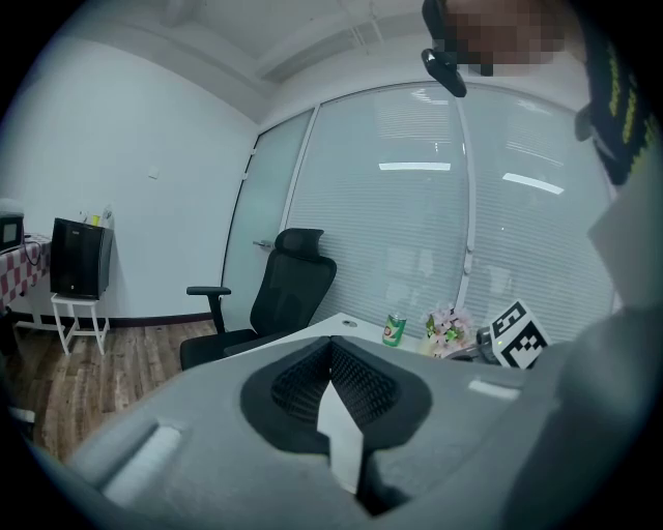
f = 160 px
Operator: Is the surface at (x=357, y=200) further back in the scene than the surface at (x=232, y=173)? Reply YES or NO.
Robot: NO
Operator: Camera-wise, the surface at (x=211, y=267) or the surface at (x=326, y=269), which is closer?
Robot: the surface at (x=326, y=269)
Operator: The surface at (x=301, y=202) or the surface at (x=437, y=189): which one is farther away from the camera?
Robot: the surface at (x=301, y=202)
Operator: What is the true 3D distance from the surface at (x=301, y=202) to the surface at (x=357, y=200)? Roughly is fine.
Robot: 41 cm
